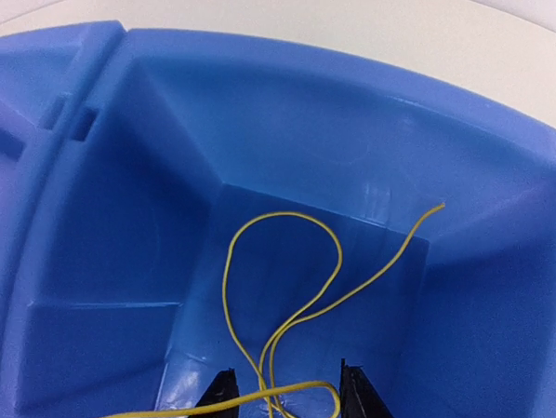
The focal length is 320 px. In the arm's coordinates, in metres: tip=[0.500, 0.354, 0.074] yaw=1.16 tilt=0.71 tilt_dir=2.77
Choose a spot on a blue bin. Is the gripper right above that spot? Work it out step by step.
Blue bin: at (149, 140)
Spot straight below the gripper: (292, 352)
Gap right in the picture ≈ -0.048 m
Gap up in the picture ≈ 0.082 m
Picture right, in the arm's axes = (cos(yaw), sin(yaw)) = (cos(1.16), sin(1.16)) = (0.399, 0.917)
Picture up, in the arm's axes = (-sin(yaw), cos(yaw)) = (-0.917, 0.399)
Move = gap right * picture right + gap up * picture up = -0.048 * (0.399, 0.917) + 0.082 * (-0.917, 0.399) = (-0.094, -0.011) m
Goal = tip + move = (0.500, 0.354) + (-0.094, -0.011) = (0.406, 0.343) m
Length of the move = sqrt((-0.094)^2 + (-0.011)^2) = 0.095 m
Lined up (within 0.02 m)? 0.095 >= 0.02, so no
